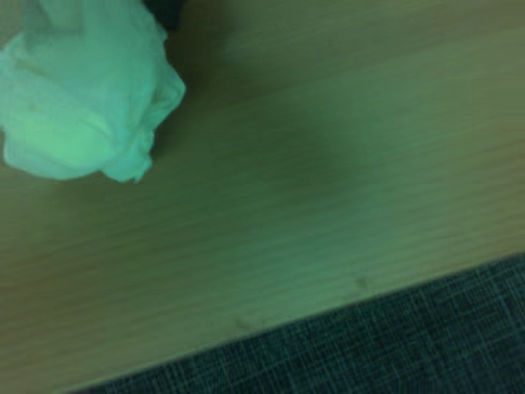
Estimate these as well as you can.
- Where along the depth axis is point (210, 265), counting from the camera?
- 12.0 cm
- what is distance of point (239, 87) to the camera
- 12.7 cm
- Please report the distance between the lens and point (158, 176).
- 12.4 cm
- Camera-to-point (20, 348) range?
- 11.7 cm
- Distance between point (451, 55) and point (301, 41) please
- 3.9 cm
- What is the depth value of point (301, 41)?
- 13.0 cm
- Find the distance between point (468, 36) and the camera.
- 13.0 cm
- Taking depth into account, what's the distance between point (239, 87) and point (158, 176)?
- 3.1 cm
